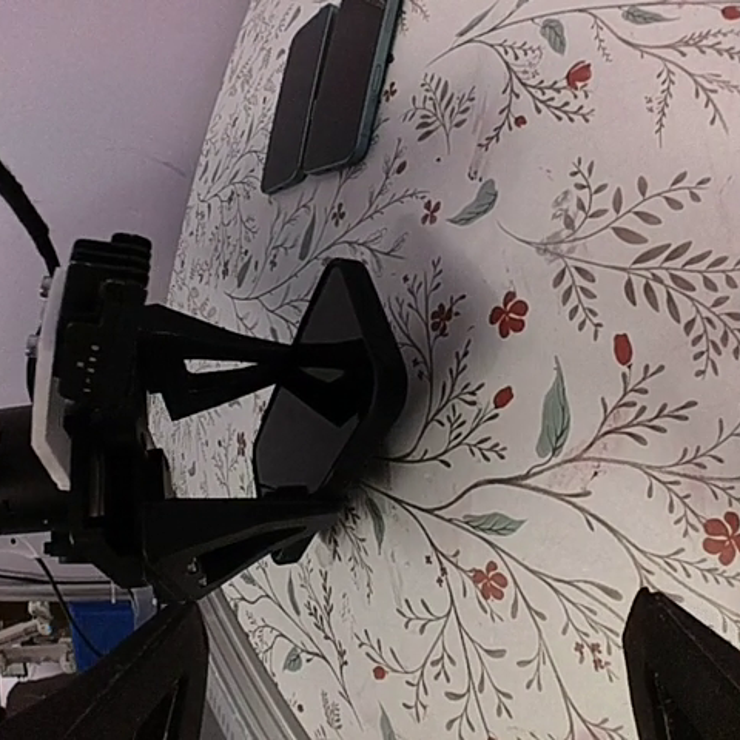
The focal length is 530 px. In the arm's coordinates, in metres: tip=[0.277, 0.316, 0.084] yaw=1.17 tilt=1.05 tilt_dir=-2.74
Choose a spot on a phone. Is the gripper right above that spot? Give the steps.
Phone: at (307, 50)
Where the gripper would land: (614, 573)
Offset right in the picture ≈ -0.183 m
Offset up in the picture ≈ 0.335 m
Picture right, in the arm's axes = (cos(yaw), sin(yaw)) = (cos(1.17), sin(1.17)) = (0.390, 0.921)
Picture up, in the arm's axes = (-sin(yaw), cos(yaw)) = (-0.921, 0.390)
Move = offset right × picture right + offset up × picture up = -0.183 × (0.390, 0.921) + 0.335 × (-0.921, 0.390) = (-0.380, -0.038) m
New position = tip + move = (0.277, 0.316) + (-0.380, -0.038) = (-0.103, 0.278) m
Distance to move = √((-0.380)² + (-0.038)²) = 0.382 m
Lined up (within 0.02 m)? 0.382 ≥ 0.02, so no
